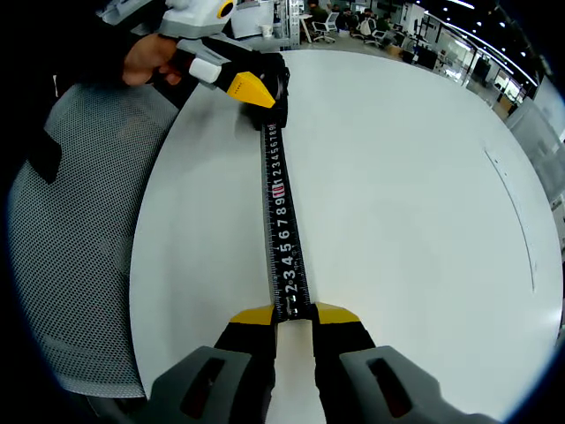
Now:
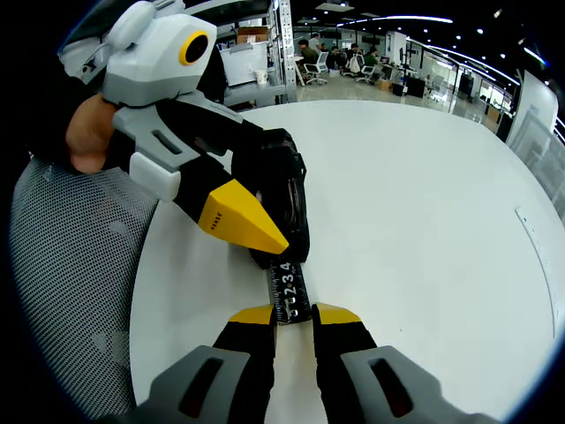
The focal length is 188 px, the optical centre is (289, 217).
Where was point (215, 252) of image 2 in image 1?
[226, 127]
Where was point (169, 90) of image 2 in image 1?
[208, 31]
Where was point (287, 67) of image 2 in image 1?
[292, 23]
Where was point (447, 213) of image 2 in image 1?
[403, 122]
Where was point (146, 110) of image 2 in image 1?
[196, 41]
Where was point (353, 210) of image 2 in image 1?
[324, 107]
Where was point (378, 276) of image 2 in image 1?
[336, 139]
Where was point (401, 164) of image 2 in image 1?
[371, 91]
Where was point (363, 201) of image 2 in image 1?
[332, 104]
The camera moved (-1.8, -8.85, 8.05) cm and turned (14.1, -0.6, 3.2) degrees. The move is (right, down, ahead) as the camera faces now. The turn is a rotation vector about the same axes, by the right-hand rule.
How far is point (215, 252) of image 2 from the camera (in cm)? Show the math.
Match in image 1: (226, 127)
Lens distortion: too large to triangulate
Depth ≈ 16.0 cm
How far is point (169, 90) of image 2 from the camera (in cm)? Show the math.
Match in image 1: (208, 31)
Lens distortion: too large to triangulate
Depth ≈ 9.2 cm
